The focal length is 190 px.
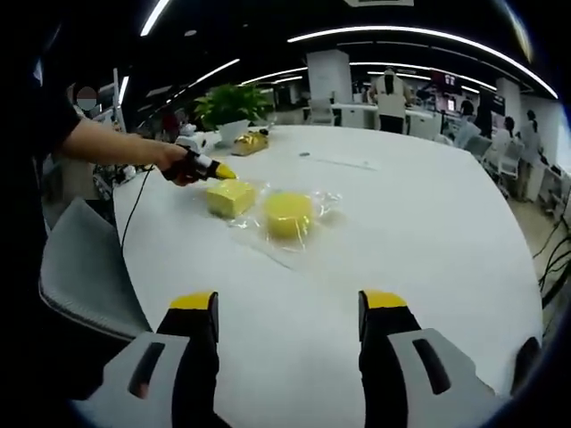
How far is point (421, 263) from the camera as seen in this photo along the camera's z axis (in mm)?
200

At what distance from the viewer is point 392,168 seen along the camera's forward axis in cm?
45.5

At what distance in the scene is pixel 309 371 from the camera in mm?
124

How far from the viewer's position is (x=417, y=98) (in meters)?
3.811

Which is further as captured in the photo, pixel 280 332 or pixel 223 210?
pixel 223 210

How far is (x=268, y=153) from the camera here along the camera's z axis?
0.686 m

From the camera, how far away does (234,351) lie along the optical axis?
146mm

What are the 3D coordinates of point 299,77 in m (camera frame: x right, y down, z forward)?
(0.365, -3.883, 4.479)

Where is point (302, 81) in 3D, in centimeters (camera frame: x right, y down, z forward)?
(46.8, -374.5, 453.3)

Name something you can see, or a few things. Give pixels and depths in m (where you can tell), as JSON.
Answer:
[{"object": "white round counter", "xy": [429, 231], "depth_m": 0.244}, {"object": "clear plastic wrapper", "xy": [311, 218]}]

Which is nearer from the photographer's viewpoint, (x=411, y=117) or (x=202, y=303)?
(x=202, y=303)

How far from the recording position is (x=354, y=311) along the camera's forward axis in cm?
17.1

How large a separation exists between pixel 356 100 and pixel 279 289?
5714 mm

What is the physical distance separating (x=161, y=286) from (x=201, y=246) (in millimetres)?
99

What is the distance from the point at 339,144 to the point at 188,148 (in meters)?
0.556

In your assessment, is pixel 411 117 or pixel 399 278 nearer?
pixel 399 278

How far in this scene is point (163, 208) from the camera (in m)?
0.437

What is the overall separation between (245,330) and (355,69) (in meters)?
6.475
